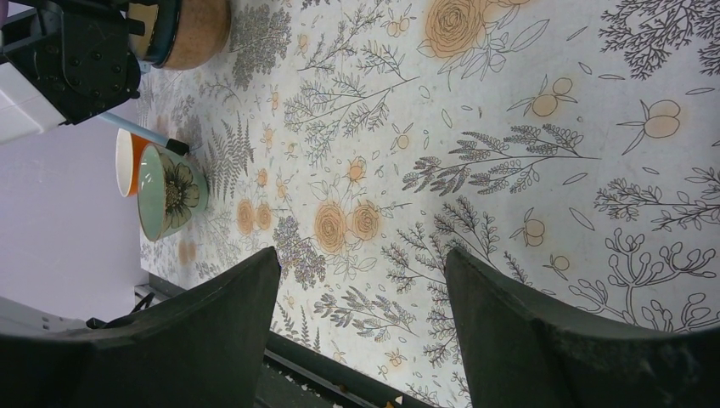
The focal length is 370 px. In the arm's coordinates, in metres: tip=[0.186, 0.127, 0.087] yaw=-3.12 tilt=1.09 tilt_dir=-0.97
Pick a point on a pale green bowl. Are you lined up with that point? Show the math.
Pale green bowl: pixel (171, 182)
Going straight down, the gripper lands at: (471, 236)
Offset right in the image ≈ -0.342 m
Offset up in the image ≈ 0.038 m
Image right, in the arm's axes = (cos(yaw), sin(yaw)) = (cos(-3.12), sin(-3.12)) = (-1.000, -0.022)
Image up, in the arm's axes = (-sin(yaw), cos(yaw)) = (0.022, -1.000)
Move = offset right · image right + offset up · image up = -0.342 · (-1.000, -0.022) + 0.038 · (0.022, -1.000) = (0.343, -0.030) m
New position = tip + move = (0.186, 0.127) + (0.343, -0.030) = (0.529, 0.097) m
Distance to move = √(0.343² + (-0.030)²) = 0.344 m
Lined up (within 0.02 m)? 0.344 ≥ 0.02, so no
